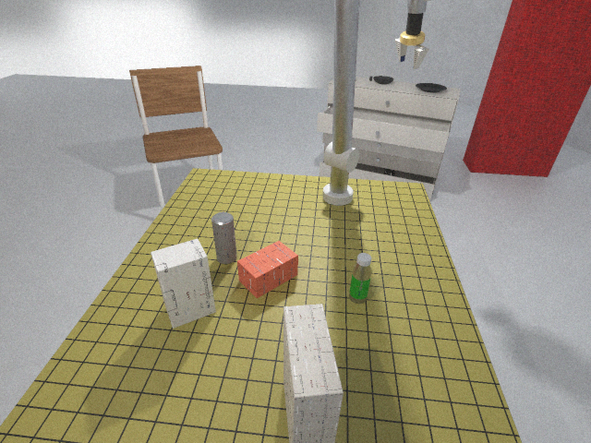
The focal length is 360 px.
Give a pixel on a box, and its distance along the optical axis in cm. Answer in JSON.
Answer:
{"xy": [185, 281], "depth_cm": 72.5}

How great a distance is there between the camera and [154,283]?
88.3 cm

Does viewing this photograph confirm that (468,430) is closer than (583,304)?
Yes

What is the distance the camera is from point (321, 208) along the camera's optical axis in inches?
46.36

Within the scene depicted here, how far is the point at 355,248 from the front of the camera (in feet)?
3.311

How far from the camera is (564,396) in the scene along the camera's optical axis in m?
1.423

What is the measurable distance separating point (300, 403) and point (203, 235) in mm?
678

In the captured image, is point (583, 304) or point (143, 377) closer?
point (143, 377)

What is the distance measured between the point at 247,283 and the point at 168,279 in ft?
0.685

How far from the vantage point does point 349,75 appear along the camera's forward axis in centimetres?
95.5

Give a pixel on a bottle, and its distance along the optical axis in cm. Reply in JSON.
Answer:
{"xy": [360, 279], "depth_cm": 79.9}

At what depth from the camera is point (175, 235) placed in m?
1.042

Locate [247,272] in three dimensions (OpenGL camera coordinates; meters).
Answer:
(-0.112, -0.119, -0.838)

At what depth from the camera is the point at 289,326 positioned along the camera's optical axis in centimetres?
53.0

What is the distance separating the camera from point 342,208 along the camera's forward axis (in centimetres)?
118.0

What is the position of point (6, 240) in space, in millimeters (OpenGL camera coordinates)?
(-1714, -112, -2151)

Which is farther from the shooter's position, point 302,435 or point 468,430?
point 468,430

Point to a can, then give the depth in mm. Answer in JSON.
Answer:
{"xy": [224, 237], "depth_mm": 891}

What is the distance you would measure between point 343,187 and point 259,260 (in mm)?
445

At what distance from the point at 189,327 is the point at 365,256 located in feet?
1.342
